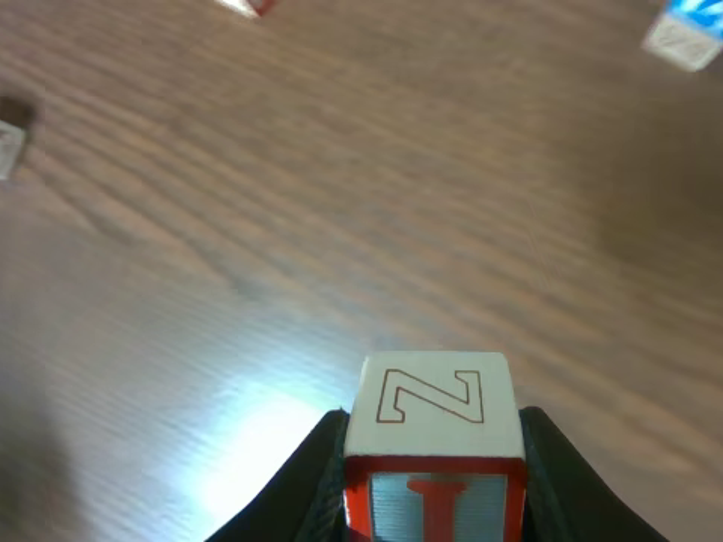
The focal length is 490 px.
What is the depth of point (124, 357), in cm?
26.4
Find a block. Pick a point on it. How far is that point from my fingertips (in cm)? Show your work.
Where the fingertips would meet: pixel (425, 448), depth ≈ 9.5 cm
Block: pixel (436, 475), depth ≈ 7.6 cm
Ahead = object depth − fingertip depth = 7.6 − 9.5 = -1.9 cm
Right of the fingertips ≈ 0.2 cm
Down from the fingertips ≈ -0.3 cm
Total distance = √(ahead² + right² + down²) = √((-1.9)² + 0.2² + (-0.3)²) = 1.9 cm
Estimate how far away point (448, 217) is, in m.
0.25
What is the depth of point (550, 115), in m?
0.24
